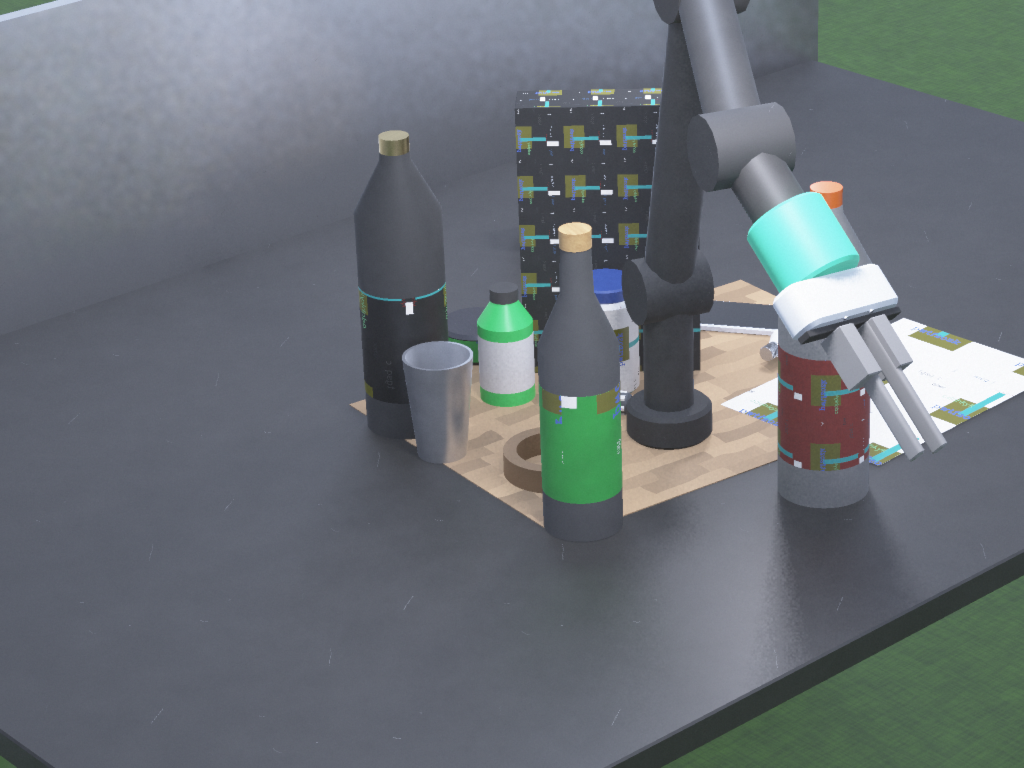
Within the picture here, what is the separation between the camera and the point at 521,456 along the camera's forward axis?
9.145ft

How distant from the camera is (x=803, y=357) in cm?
262.3

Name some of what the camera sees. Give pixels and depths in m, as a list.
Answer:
- cup (439,398): 2.758 m

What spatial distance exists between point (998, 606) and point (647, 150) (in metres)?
1.68

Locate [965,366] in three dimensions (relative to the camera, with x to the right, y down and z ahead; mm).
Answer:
(478, -18, 2959)

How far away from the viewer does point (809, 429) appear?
8.696 feet

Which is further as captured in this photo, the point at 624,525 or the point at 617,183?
the point at 617,183

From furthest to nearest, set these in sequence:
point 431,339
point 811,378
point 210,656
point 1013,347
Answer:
1. point 1013,347
2. point 431,339
3. point 811,378
4. point 210,656

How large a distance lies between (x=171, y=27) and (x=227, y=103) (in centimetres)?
12.7

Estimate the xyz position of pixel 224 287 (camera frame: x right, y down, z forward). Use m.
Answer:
(-0.331, -0.111, 3.232)

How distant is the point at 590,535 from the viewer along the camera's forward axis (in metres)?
2.63

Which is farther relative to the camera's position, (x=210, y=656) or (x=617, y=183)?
(x=617, y=183)

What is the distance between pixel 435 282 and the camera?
110.05 inches

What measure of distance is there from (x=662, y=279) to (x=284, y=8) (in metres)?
0.74

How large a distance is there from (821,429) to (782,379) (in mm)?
60

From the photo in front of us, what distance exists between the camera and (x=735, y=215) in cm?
337.9

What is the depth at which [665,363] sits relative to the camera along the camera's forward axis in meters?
2.78

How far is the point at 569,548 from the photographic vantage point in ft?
8.62
